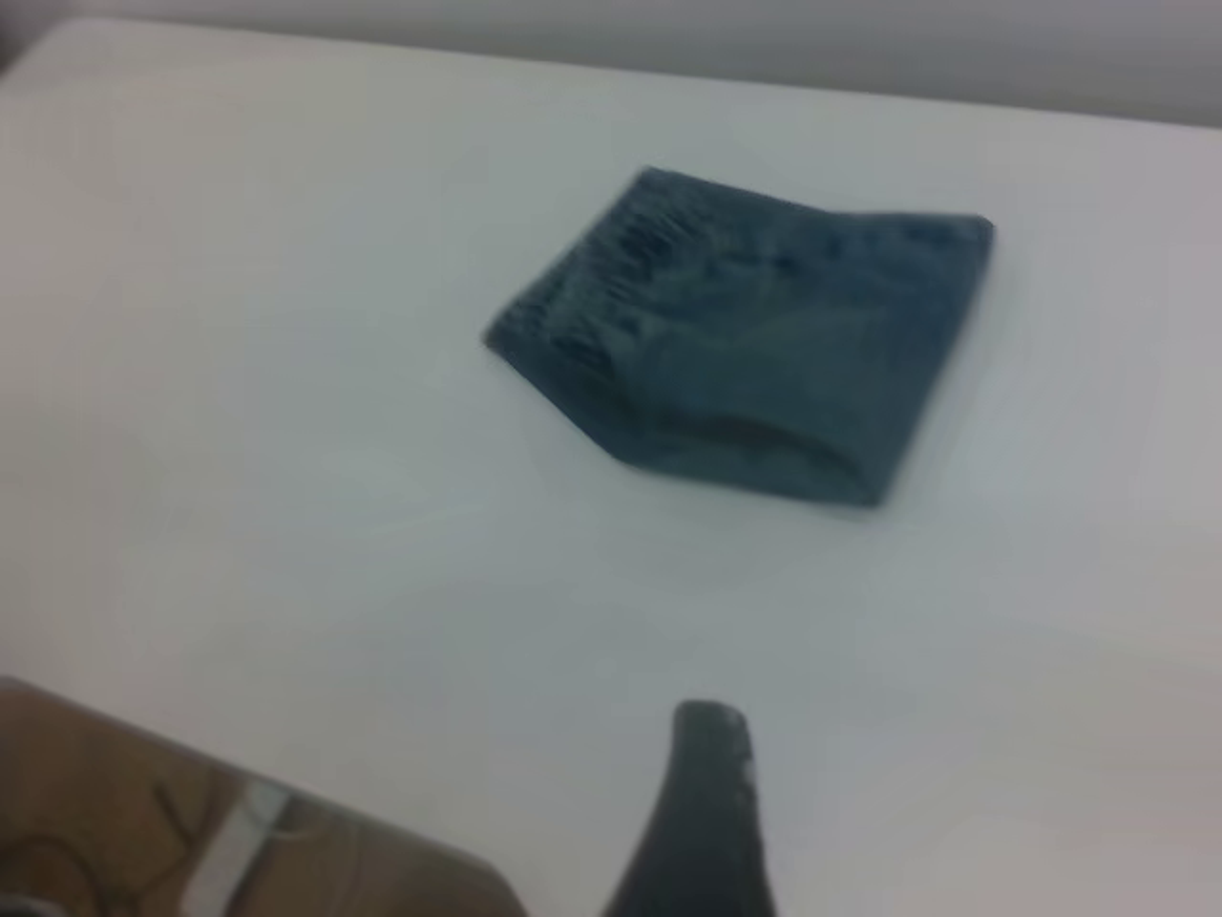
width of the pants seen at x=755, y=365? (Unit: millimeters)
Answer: ~269 mm
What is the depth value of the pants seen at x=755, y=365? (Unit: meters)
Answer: ~0.631 m
